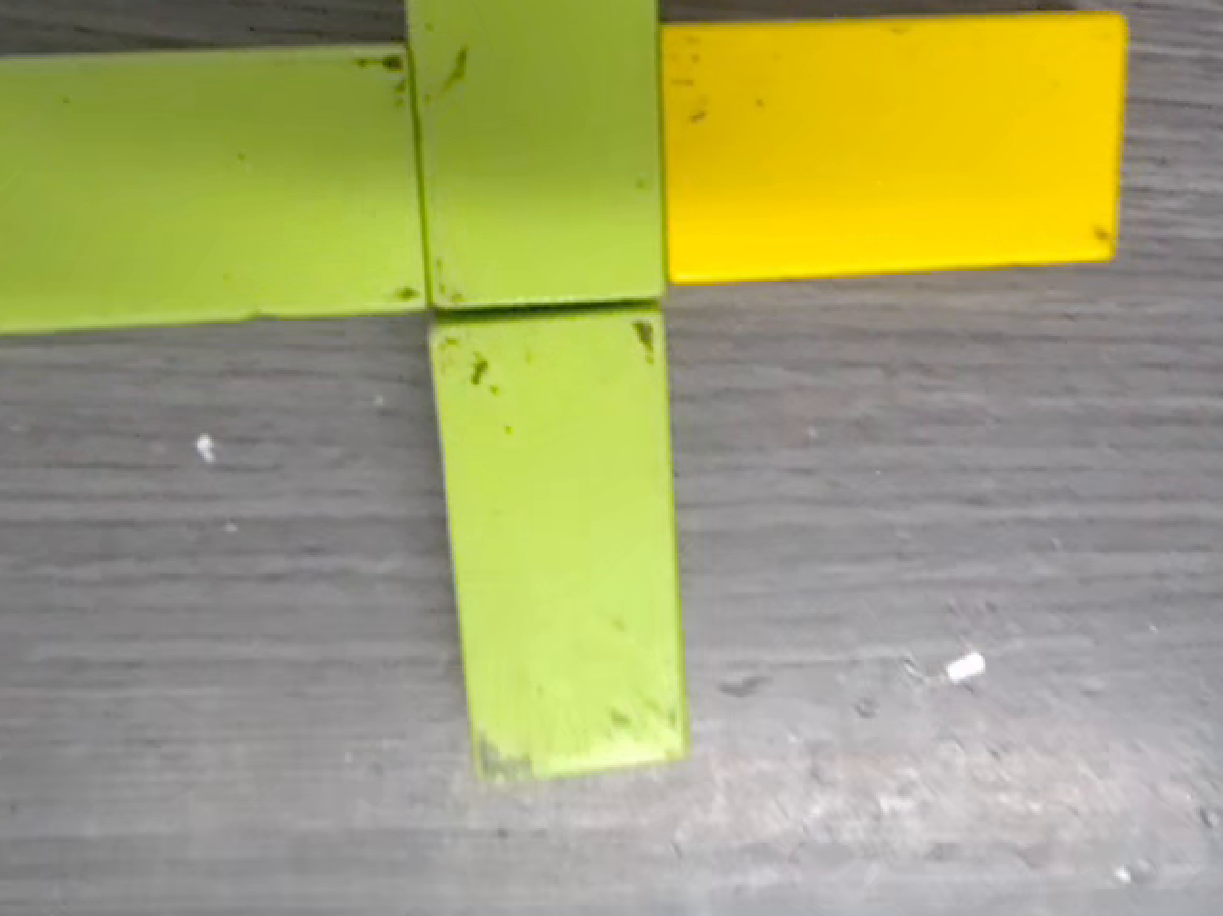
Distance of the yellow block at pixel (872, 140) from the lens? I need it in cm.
16.4 cm
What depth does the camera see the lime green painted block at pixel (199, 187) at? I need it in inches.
6.1 in
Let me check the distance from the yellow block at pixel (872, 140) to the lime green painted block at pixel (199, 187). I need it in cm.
8.4 cm
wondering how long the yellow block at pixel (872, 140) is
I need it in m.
0.059 m
